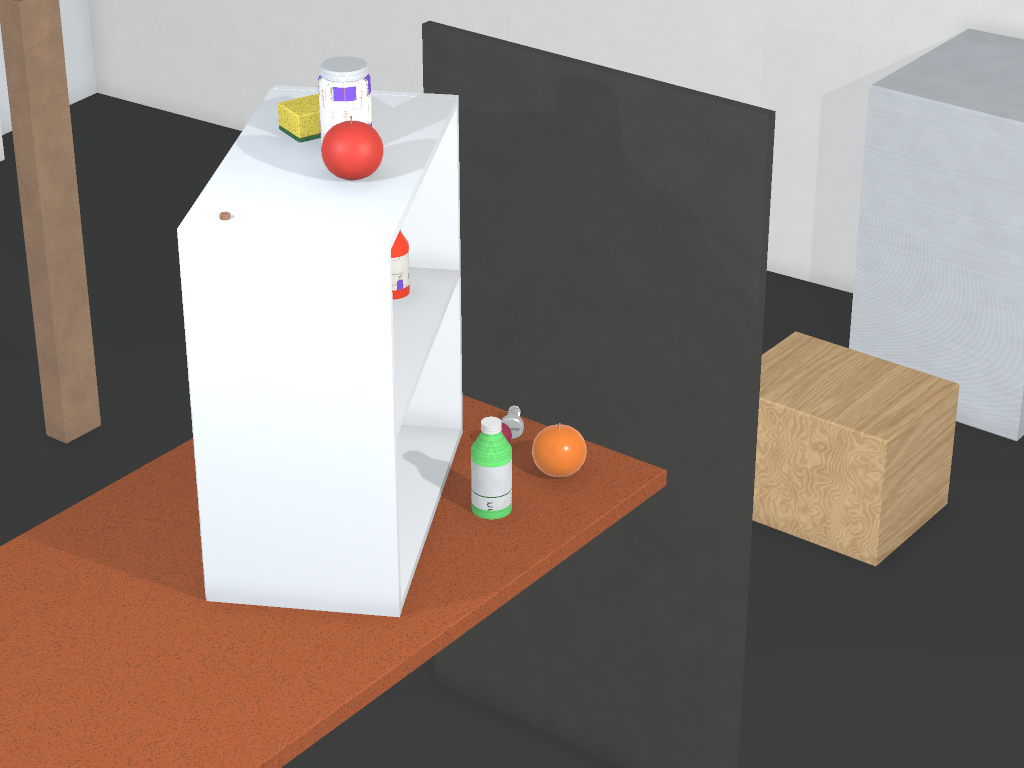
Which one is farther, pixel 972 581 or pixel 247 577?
pixel 972 581

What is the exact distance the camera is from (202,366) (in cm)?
304.8

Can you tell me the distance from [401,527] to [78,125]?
12.825ft

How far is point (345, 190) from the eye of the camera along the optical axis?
3.073m

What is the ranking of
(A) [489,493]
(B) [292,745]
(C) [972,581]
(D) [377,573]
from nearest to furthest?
(B) [292,745], (D) [377,573], (A) [489,493], (C) [972,581]

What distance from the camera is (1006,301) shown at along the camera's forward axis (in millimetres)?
5142

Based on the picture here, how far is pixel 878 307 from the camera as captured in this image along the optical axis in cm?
536.3

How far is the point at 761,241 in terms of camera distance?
3.559m

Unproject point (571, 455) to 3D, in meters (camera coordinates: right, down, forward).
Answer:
(0.090, 0.108, 3.485)

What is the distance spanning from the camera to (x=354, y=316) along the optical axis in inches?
117.26

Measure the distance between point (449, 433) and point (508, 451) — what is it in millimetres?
254

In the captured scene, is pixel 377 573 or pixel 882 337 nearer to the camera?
pixel 377 573

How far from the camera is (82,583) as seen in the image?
10.725ft

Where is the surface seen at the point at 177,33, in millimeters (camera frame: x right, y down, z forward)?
(-1007, -1056, 6918)

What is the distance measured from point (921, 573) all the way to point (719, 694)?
94.7 cm

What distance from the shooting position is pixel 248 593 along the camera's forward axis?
3212 millimetres

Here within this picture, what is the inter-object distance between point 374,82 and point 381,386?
3654 mm
